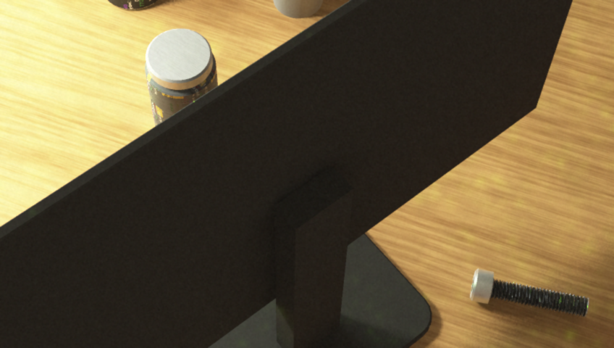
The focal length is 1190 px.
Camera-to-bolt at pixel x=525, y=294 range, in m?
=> Depth: 1.121 m.
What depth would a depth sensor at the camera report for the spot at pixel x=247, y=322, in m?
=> Roughly 1.114 m.
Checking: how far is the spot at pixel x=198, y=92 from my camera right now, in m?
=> Roughly 1.112 m from the viewpoint.
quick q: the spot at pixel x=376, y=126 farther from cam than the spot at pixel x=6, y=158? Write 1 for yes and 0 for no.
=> 0
